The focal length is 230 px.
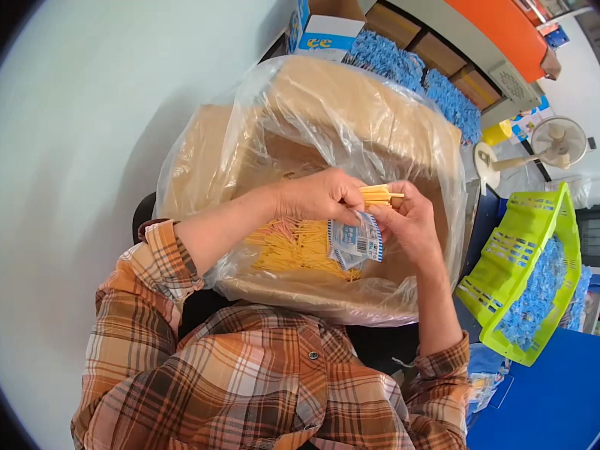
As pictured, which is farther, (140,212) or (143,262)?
(140,212)

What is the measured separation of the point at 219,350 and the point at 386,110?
16.21 inches

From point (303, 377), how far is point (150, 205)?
0.343 meters

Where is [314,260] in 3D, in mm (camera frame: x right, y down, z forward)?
(34, 83, 542)

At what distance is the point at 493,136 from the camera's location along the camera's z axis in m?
1.124

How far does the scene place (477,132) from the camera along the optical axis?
0.974m

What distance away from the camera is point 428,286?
26.7 centimetres

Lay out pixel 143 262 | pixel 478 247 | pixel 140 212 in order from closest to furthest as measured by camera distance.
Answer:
pixel 143 262 < pixel 140 212 < pixel 478 247

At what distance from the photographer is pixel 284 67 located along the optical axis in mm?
310

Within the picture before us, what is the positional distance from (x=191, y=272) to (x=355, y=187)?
0.722ft

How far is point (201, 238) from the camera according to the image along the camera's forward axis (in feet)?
0.796

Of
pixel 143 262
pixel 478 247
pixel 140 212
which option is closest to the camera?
pixel 143 262

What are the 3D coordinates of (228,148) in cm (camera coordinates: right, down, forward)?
(-9.8, -10.2, 28.9)

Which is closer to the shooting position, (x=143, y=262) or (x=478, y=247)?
(x=143, y=262)

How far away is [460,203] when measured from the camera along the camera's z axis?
1.050 ft

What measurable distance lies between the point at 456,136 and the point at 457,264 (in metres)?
0.260

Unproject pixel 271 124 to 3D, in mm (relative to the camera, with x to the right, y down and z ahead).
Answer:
(-45, -150, 321)

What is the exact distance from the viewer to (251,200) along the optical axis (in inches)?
10.41

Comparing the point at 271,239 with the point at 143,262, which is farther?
the point at 271,239

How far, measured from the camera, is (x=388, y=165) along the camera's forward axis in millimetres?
362

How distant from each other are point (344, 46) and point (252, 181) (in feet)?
2.758

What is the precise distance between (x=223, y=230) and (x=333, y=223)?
16.6 cm

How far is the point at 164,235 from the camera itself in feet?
0.724
